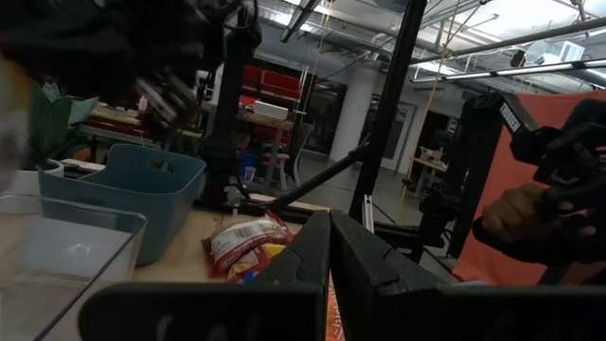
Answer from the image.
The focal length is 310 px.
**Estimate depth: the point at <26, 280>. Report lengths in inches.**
14.1

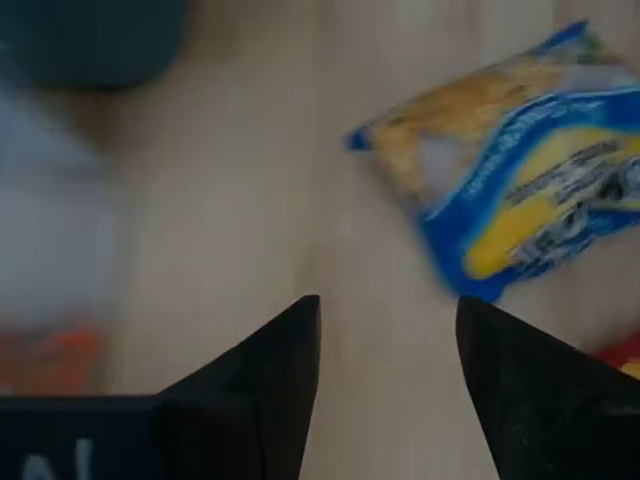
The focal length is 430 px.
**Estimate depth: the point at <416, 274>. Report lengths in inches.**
8.4

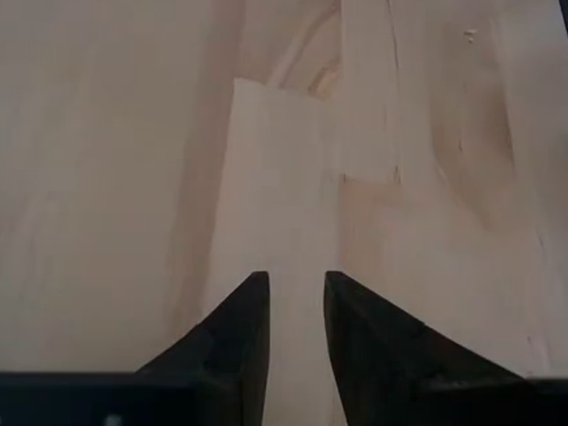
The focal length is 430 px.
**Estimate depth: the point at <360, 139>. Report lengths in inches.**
7.7

